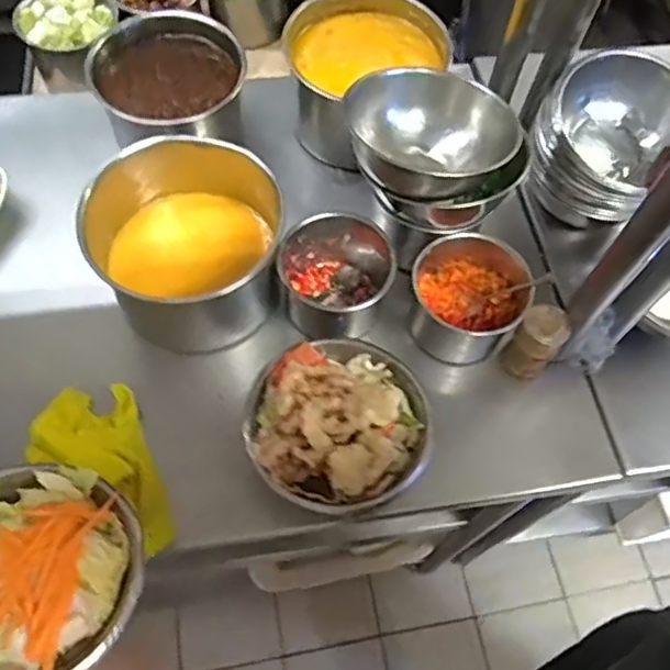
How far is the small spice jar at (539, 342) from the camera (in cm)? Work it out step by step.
Endpoints: (560, 308), (509, 375)
Real size ≈ 8.5 cm
Size in pixels = √((560 - 509)² + (375 - 308)²) = 84 px
Focal length ≈ 650 px
Depth = focal length × real size / size in pixels = 650 × 8.5 / 84 = 65.8 cm
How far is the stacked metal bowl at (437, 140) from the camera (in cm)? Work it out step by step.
Endpoints: (352, 149), (530, 149)
Real size ≈ 18.0 cm
Size in pixels = 530 - 352 = 178 px
Depth = focal length × real size / size in pixels = 650 × 18.0 / 178 = 65.7 cm
